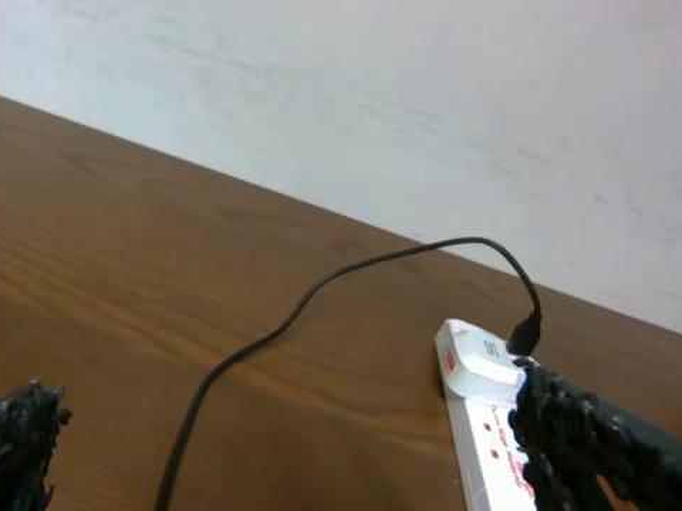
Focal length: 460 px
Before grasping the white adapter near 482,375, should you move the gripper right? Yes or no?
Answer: yes
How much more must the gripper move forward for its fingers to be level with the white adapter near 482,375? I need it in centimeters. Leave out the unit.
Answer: 18.3
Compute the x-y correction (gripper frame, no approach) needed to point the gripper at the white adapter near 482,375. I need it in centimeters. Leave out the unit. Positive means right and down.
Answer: 14.3, 13.8
